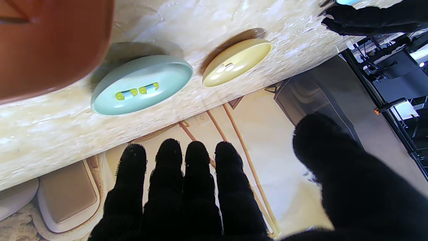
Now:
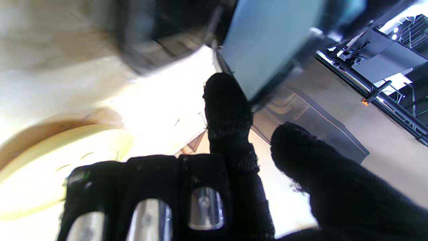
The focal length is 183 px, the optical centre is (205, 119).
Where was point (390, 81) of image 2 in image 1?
[404, 99]
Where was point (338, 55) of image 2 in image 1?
[364, 69]
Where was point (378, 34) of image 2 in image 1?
[407, 58]
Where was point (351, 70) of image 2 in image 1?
[371, 84]
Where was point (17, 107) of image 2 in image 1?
[263, 16]
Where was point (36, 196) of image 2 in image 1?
[211, 74]
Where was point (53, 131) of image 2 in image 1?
[247, 36]
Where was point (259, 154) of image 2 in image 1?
[280, 126]
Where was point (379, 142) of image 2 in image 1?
[376, 147]
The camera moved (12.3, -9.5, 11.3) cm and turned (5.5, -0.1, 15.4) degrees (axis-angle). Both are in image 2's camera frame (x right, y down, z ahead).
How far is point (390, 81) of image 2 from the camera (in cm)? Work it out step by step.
Same point in image 1: (404, 99)
Lens distortion: too large to triangulate
Depth ≈ 66.4 cm
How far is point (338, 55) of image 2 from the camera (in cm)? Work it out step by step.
Same point in image 1: (364, 69)
Lens distortion: small
Corrected for the turn = (364, 69) rotated by (-5.5, 0.1, -15.4) degrees = (343, 48)
Shift in y = 48 − 55 = -7 px, too small to triangulate
Depth ≈ 121.3 cm
